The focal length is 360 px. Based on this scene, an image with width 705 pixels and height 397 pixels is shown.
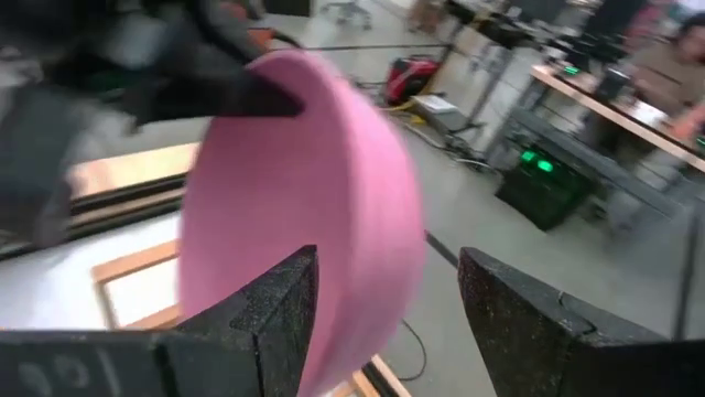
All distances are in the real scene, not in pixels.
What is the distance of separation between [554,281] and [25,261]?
251.7cm

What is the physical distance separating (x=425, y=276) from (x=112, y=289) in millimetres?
1609

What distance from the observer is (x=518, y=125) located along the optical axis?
9.404ft

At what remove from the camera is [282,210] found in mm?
221

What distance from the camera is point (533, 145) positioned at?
2.607 metres

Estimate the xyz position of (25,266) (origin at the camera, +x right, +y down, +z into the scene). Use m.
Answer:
(-0.485, 0.095, 0.516)

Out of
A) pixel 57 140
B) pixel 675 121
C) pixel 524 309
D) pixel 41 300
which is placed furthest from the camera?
pixel 675 121

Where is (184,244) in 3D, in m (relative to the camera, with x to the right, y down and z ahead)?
(-0.111, 0.028, 0.227)

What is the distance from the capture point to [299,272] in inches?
3.35

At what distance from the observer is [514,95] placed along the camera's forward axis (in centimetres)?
317.2

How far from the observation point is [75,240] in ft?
1.865

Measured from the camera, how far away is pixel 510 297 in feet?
0.248

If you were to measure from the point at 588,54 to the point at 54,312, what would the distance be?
3509mm

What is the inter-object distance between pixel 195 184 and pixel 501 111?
3.516 meters

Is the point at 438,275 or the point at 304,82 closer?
the point at 304,82

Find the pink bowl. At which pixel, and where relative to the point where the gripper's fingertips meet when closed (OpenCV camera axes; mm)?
(297, 210), offset (-46, -13, 105)

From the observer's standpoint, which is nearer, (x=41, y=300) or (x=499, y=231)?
(x=41, y=300)

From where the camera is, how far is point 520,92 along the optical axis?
298.5cm
